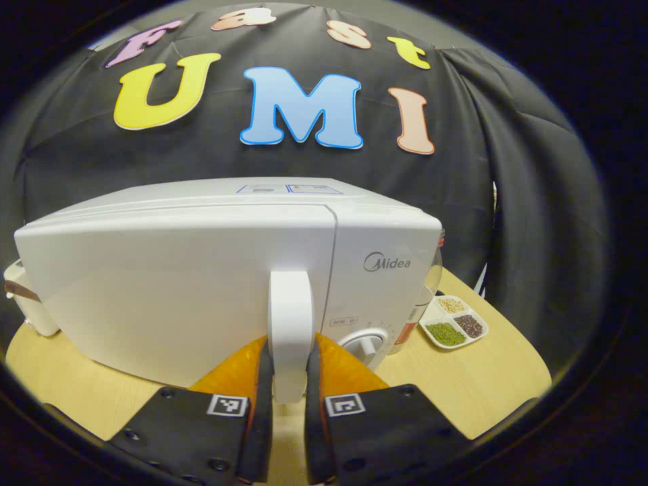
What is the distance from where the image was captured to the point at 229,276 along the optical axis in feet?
0.342

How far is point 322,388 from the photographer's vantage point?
0.073m

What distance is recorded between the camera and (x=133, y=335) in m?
0.109

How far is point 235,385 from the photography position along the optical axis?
2.73 inches

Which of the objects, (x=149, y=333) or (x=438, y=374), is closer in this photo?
(x=149, y=333)

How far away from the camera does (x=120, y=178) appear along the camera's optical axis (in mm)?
381

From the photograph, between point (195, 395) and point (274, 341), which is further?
point (274, 341)

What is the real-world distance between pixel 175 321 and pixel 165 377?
5.02 inches

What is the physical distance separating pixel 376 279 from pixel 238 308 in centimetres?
8.4

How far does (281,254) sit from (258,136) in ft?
1.834

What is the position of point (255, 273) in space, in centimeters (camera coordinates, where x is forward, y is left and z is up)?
(10.7, 3.5, -1.8)

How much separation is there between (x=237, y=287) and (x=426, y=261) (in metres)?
0.117

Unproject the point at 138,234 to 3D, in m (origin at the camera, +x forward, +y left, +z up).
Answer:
(0.083, 0.097, 0.006)

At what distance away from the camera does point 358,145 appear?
2.017 feet

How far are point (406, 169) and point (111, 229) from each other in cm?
79.5

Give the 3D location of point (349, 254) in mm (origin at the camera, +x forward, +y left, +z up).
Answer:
(114, -14, -7)

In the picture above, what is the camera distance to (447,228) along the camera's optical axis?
2.606 feet

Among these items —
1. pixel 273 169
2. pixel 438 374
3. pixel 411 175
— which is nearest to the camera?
pixel 438 374

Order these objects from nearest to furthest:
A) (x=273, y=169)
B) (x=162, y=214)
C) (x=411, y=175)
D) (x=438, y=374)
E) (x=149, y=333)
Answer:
(x=162, y=214) < (x=149, y=333) < (x=438, y=374) < (x=273, y=169) < (x=411, y=175)

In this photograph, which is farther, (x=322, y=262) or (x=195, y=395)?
(x=322, y=262)

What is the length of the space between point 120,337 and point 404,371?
374mm

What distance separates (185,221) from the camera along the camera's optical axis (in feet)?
0.293

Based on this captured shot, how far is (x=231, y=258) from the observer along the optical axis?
3.95 inches
